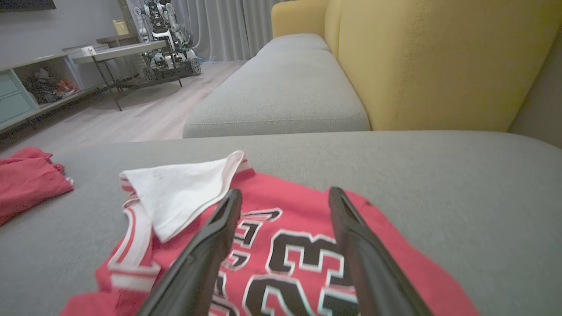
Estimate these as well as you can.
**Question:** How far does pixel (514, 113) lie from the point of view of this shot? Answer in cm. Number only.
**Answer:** 42.2

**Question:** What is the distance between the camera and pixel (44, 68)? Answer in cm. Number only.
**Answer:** 173.5

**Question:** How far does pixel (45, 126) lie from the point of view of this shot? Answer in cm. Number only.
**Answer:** 165.5

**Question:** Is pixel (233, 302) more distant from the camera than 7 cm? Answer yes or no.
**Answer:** yes

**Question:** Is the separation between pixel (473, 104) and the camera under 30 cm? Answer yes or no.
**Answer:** no

